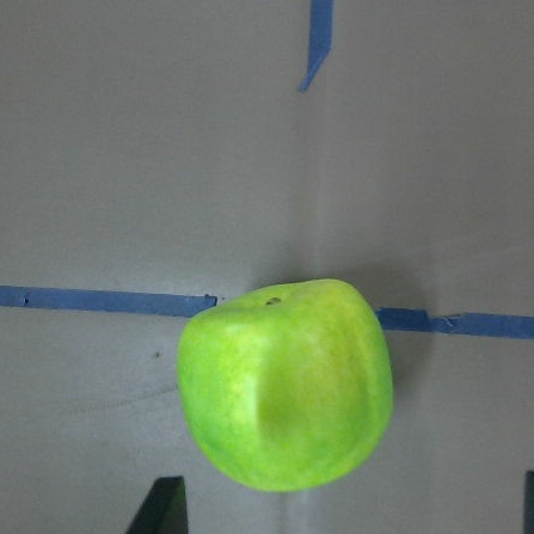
fingertip move to the green apple: 2.0 cm left, 2.2 cm up, 2.4 cm forward
